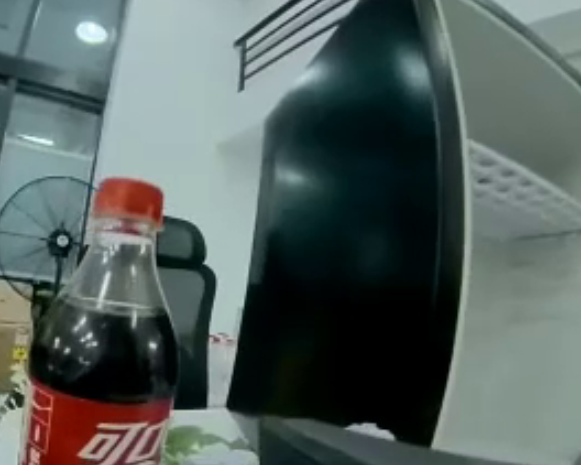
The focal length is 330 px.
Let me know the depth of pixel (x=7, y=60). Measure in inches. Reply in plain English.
Pixel (x=7, y=60) is at a depth of 83.6 inches.

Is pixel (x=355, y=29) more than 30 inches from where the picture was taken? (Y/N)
N

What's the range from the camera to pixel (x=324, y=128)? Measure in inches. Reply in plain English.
The estimated depth of pixel (x=324, y=128) from the camera is 14.2 inches.

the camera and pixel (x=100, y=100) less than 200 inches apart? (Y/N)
Y

